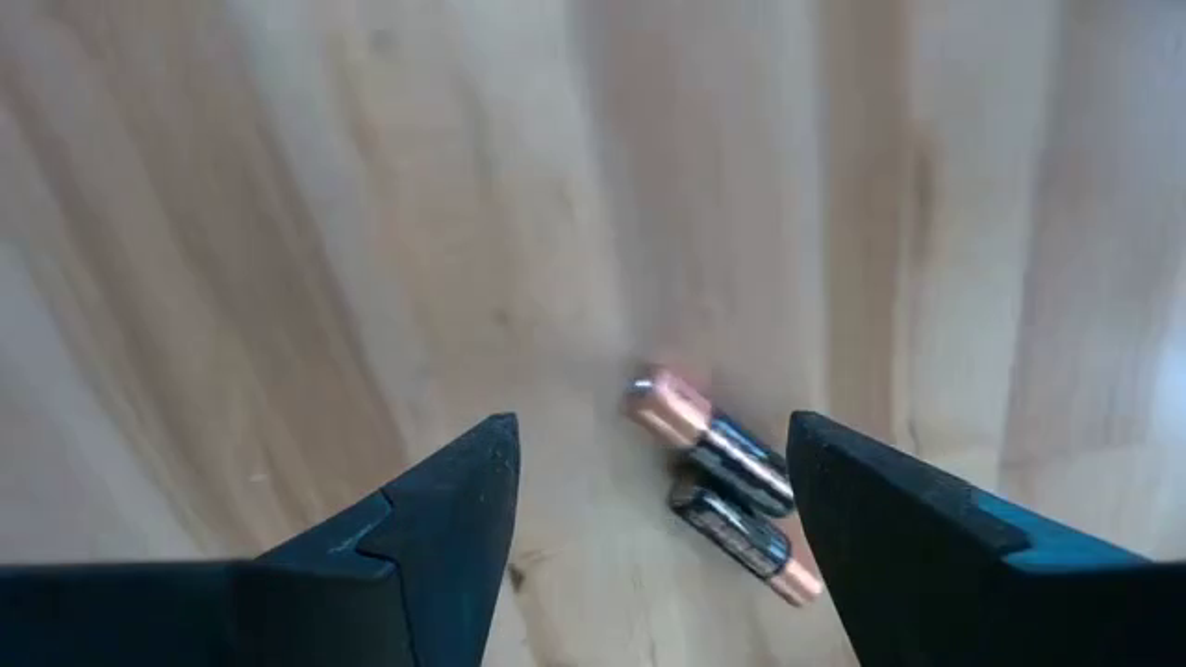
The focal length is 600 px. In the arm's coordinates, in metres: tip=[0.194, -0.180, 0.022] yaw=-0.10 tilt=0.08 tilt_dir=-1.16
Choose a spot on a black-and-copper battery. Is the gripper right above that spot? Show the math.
Black-and-copper battery: at (669, 406)
Where the gripper would land: (644, 353)
Gap right in the picture: about 0.006 m
Gap up in the picture: about -0.012 m
Picture right, in the arm's axes = (cos(yaw), sin(yaw)) = (cos(-0.10), sin(-0.10)) = (0.995, -0.100)
Picture up, in the arm's axes = (-sin(yaw), cos(yaw)) = (0.100, 0.995)
Move = gap right * picture right + gap up * picture up = 0.006 * (0.995, -0.100) + (-0.012) * (0.100, 0.995) = (0.005, -0.013) m
Goal = tip + move = (0.194, -0.180) + (0.005, -0.013) = (0.199, -0.193) m
Distance to move = sqrt(0.005^2 + (-0.013)^2) = 0.014 m
Lined up (within 0.02 m)? 0.014 < 0.02, so yes
